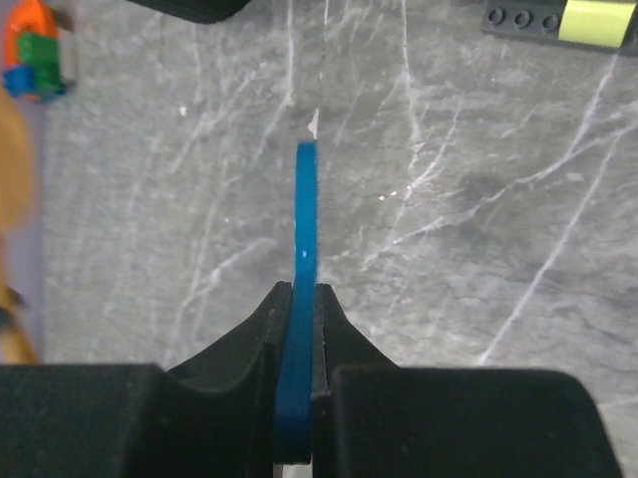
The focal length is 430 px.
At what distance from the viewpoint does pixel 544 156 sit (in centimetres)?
27.3

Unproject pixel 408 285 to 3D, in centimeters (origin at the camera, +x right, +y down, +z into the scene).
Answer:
(6.8, 3.5, 33.0)

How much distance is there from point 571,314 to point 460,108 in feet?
0.507

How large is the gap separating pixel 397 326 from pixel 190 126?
11.82 inches

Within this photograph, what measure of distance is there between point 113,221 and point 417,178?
0.415 meters

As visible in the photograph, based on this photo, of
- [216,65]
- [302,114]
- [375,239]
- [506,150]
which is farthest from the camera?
[216,65]

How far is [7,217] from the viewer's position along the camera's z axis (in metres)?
0.218

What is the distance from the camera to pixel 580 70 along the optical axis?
259 millimetres

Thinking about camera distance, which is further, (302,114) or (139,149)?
(139,149)

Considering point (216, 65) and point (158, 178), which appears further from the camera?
point (158, 178)

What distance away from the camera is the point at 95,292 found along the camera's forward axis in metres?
0.595

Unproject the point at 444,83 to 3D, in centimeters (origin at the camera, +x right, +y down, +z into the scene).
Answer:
(8.9, -11.1, 30.7)

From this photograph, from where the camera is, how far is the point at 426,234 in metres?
0.320

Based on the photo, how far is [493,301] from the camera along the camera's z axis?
0.296m

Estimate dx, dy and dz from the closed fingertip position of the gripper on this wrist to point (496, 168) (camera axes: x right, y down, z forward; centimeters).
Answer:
(12.5, -6.5, 14.0)

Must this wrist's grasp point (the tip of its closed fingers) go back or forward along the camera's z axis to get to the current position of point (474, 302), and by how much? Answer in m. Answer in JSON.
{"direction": "forward", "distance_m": 0.154}

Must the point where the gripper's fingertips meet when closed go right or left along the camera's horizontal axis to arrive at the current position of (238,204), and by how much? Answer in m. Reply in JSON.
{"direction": "left", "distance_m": 0.074}

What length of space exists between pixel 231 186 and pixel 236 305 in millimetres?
119

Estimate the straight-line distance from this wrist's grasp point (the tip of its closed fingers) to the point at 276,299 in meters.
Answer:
0.026

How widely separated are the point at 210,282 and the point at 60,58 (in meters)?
0.392

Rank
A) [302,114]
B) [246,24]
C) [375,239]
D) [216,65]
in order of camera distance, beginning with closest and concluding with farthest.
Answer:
[375,239] < [302,114] < [246,24] < [216,65]

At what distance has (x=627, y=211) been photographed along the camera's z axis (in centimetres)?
25.0

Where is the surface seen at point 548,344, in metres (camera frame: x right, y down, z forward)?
(0.148, 0.068, 0.277)

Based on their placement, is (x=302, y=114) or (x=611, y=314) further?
(x=302, y=114)

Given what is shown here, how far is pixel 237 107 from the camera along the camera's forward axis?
42.2 cm

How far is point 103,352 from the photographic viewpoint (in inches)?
23.29

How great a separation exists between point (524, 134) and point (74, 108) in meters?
0.587
